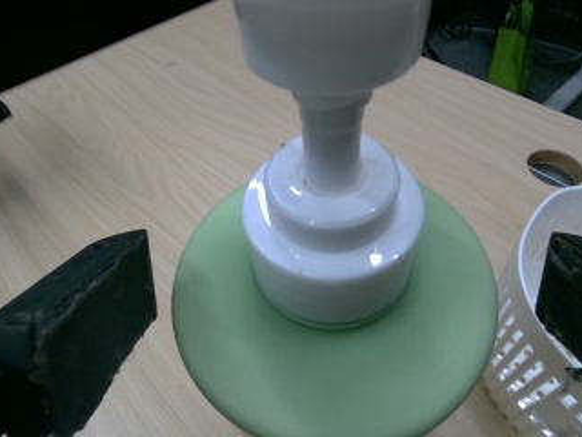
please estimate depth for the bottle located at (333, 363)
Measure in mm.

Approx. 76 mm

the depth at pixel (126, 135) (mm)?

Approx. 434 mm

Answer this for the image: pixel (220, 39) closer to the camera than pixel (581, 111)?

Yes

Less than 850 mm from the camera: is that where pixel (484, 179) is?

Yes

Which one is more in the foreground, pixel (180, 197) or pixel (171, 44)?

Pixel (180, 197)

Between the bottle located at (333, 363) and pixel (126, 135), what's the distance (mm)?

Approx. 420 mm

